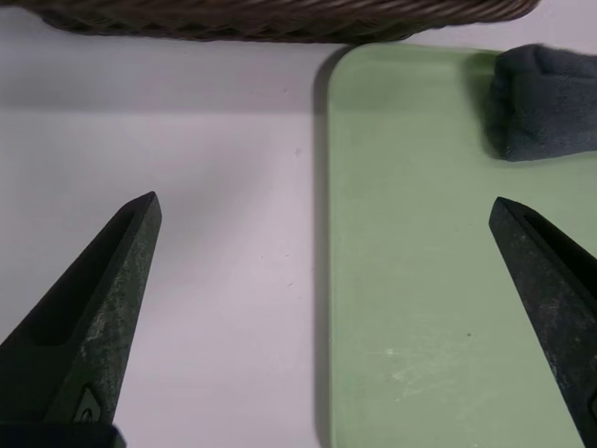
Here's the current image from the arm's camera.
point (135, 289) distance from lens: 10.2 cm
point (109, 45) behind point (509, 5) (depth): 7.9 cm
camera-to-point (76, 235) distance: 25.9 cm
